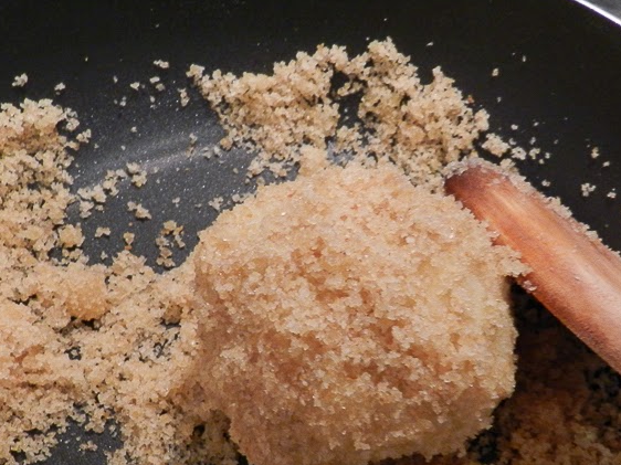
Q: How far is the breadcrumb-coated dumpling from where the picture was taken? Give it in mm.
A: Approx. 170mm
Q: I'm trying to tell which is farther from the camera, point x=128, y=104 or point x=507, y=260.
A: Point x=128, y=104
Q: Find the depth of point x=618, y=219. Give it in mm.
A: Approx. 205mm
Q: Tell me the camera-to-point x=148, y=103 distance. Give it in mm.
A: Approx. 221mm
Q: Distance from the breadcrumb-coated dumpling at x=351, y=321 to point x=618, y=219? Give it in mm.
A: Approx. 75mm
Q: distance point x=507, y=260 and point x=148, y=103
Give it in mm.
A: Approx. 100mm
